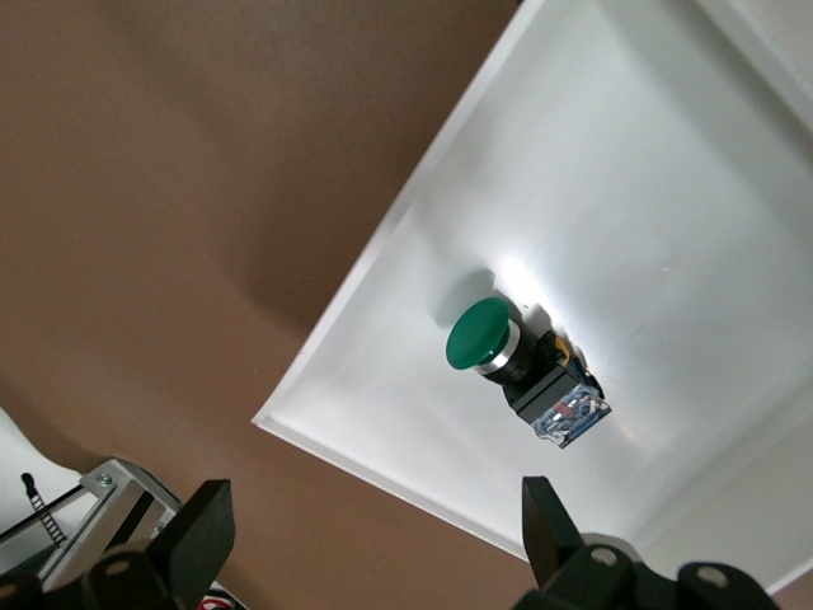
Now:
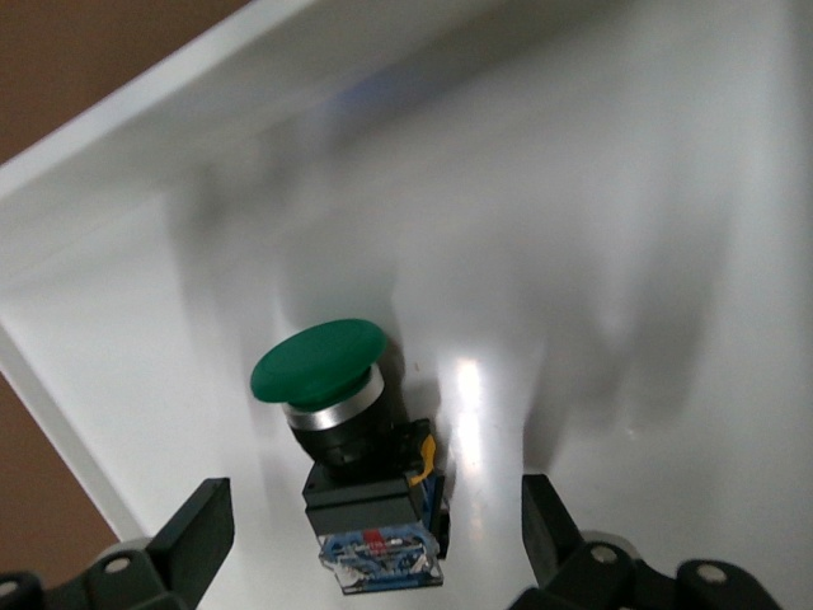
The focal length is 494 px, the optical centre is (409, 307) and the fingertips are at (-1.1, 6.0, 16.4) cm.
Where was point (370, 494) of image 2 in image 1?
[545, 385]
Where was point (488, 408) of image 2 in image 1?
[578, 305]
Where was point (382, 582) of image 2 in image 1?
[579, 428]
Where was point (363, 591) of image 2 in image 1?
[571, 440]
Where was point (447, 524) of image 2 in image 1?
[594, 379]
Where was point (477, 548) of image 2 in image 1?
[619, 385]
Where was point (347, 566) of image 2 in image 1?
[554, 431]
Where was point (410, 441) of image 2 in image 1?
[548, 346]
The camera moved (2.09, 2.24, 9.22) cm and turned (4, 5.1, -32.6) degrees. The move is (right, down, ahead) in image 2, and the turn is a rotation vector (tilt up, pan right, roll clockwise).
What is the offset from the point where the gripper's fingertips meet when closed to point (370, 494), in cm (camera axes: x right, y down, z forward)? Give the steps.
Same point in image 1: (545, 385)
Lens distortion: small
With the camera's turn undone = (545, 385) rotated by (-4, -5.1, 32.6) degrees = (430, 467)
Shift in x = 430 - 370 = 60 px
Pixels from centre = 430 - 409 = 21 px
Depth = (focal length * move right - pixels from centre * move ahead) / shift = (494 * 2.09 - 21 * 9.22) / 60 = (1032.46 - 193.62) / 60 = 838.84 / 60 = 14.0 cm
Right of the camera = (x - centre x) * depth / focal length = (370 - 409) * 14.0 / 494 = -1.1 cm
Down from the camera = (y - centre y) * depth / focal length = (494 - 307) * 14.0 / 494 = 5.3 cm
Offset = (right, down, depth) - fingertips = (-1.1, 5.3, 14.0) - (-1.1, 6.0, 16.4) = (0.0, -0.7, -2.4) cm
Would the fingertips close on that exact spot? yes
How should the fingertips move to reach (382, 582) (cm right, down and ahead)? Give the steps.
Same point in image 1: (579, 428)
Lens distortion: small
With the camera's turn undone = (579, 428) rotated by (-4, -5.1, 32.6) degrees = (436, 522)
Shift in y = 522 - 582 = -60 px
Pixels from centre = 522 - 307 = 215 px
Depth = (focal length * move down - pixels from centre * move ahead) / shift = (494 * 2.24 - 215 * 9.22) / (-60) = (1106.56 - 1982.3) / (-60) = -875.74 / (-60) = 14.6 cm
Right of the camera = (x - centre x) * depth / focal length = (382 - 409) * 14.6 / 494 = -0.8 cm
Down from the camera = (y - centre y) * depth / focal length = (582 - 307) * 14.6 / 494 = 8.1 cm
Offset = (right, down, depth) - fingertips = (-0.8, 8.1, 14.6) - (-1.1, 6.0, 16.4) = (0.3, 2.1, -1.8) cm
Would the fingertips close on that exact spot? no
